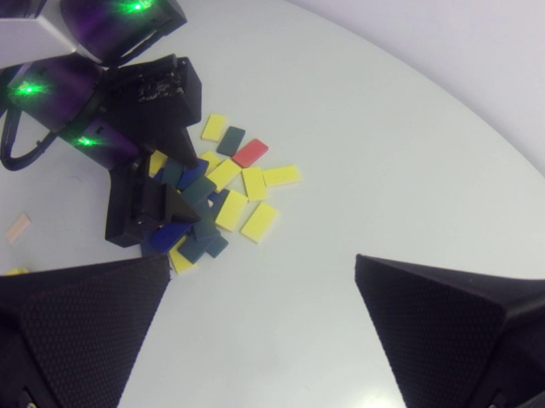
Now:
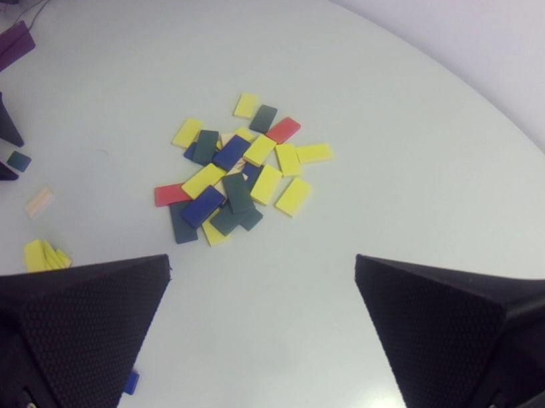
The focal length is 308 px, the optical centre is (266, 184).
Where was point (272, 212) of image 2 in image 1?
[237, 238]
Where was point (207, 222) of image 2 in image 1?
[174, 249]
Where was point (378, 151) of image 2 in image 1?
[348, 170]
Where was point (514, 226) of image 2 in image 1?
[492, 239]
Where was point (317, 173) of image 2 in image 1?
[284, 196]
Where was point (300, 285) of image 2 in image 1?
[266, 309]
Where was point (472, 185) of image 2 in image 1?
[448, 200]
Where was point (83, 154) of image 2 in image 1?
[58, 180]
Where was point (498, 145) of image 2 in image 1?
[477, 155]
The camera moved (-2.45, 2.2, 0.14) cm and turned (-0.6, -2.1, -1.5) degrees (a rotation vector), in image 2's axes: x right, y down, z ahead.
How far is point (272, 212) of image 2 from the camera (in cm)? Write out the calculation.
In image 1: (237, 238)
Lens distortion: small
Corrected for the turn = (237, 238) rotated by (0.6, 2.1, 1.5) degrees = (247, 234)
Parallax in x = 247 - 272 = -25 px
Pixels from centre = 247 - 266 = -19 px
Depth = (focal length * move right - pixels from centre * move ahead) / parallax = (308 * (-2.45) - (-19) * 0.14) / (-25) = (-754.6 - (-2.66)) / (-25) = -751.94 / (-25) = 30.1 cm
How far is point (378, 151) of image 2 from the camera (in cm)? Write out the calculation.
In image 1: (348, 170)
Lens distortion: too large to triangulate
Estimated depth: about 35.7 cm
